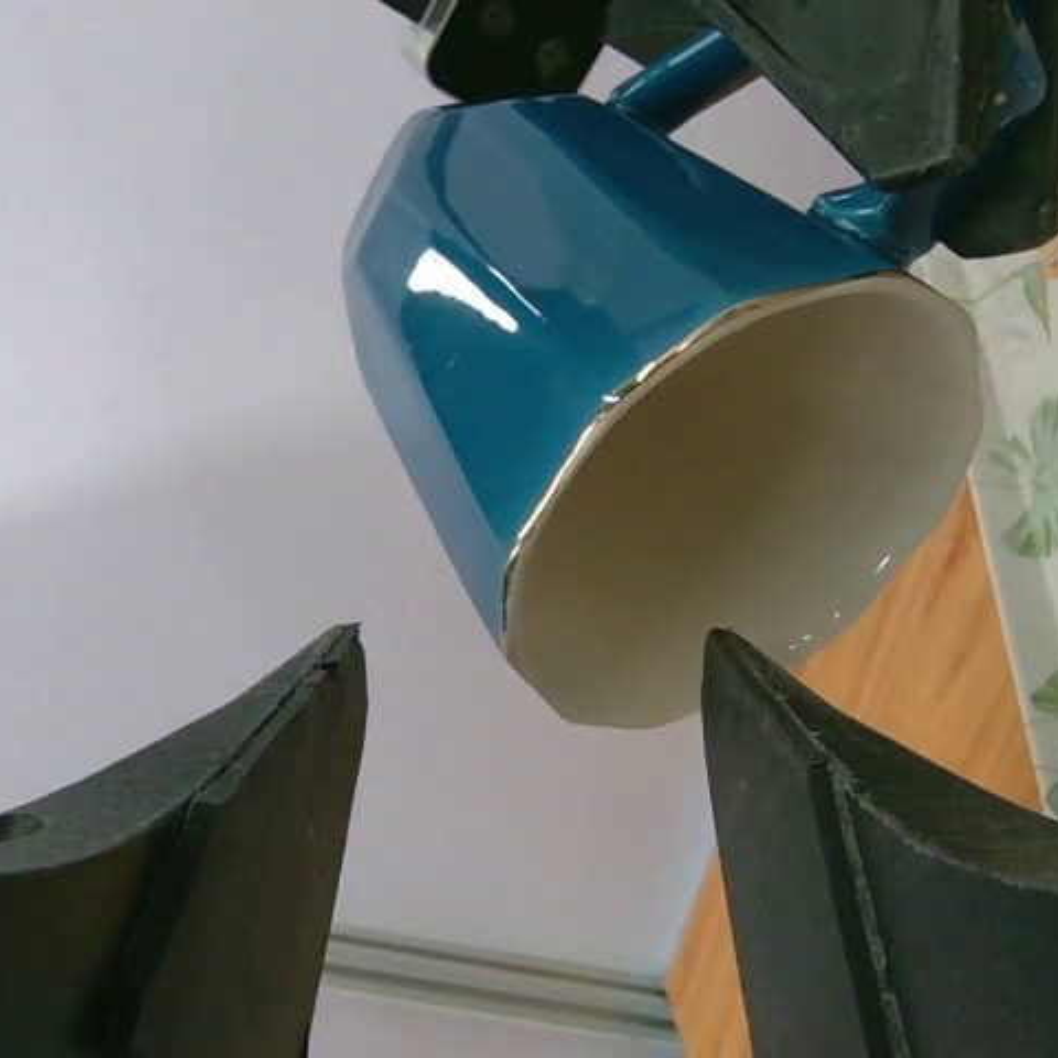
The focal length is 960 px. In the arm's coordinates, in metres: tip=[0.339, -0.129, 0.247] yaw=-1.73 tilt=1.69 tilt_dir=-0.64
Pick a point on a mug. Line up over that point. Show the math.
Mug: at (671, 369)
Spot straight below the gripper: (625, 670)
Error right in the image ≈ 0.051 m
Error up in the image ≈ -0.019 m (measured in the arm's xy plane; from this camera angle, the point appears above the landing spot)
Image right, in the arm's axes = (cos(yaw), sin(yaw)) = (cos(-1.73), sin(-1.73)) = (-0.159, -0.987)
Image up, in the arm's axes = (-sin(yaw), cos(yaw)) = (0.987, -0.159)
Move = error right · image right + error up · image up = 0.051 · (-0.159, -0.987) + (-0.019) · (0.987, -0.159) = (-0.027, -0.047) m
Target = tip + move = (0.339, -0.129) + (-0.027, -0.047) = (0.312, -0.176) m
Length of the move = √((-0.027)² + (-0.047)²) = 0.054 m
Lined up before the move (within 0.02 m)? 0.054 ≥ 0.02, so no
